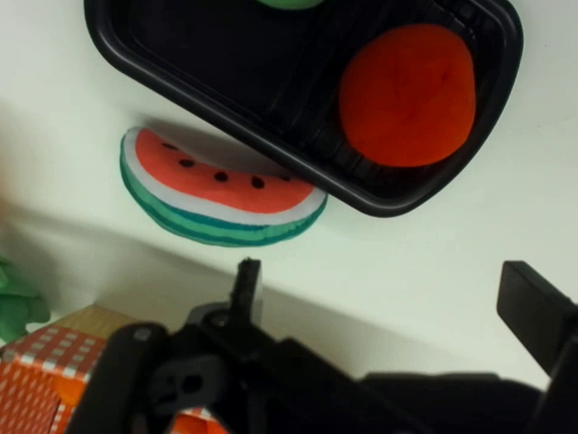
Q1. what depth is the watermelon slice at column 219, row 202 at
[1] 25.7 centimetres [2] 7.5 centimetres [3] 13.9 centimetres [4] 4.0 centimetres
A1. [1] 25.7 centimetres

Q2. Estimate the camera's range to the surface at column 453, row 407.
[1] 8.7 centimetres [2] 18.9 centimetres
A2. [1] 8.7 centimetres

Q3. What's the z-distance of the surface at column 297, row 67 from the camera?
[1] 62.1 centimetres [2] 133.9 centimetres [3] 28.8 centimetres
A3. [3] 28.8 centimetres

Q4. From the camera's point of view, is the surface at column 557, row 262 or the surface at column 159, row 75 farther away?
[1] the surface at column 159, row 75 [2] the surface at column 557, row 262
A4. [2] the surface at column 557, row 262

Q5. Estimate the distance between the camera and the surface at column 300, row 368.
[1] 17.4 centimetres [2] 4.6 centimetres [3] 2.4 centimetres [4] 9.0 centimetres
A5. [4] 9.0 centimetres

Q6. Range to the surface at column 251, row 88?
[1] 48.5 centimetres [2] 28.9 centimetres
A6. [2] 28.9 centimetres

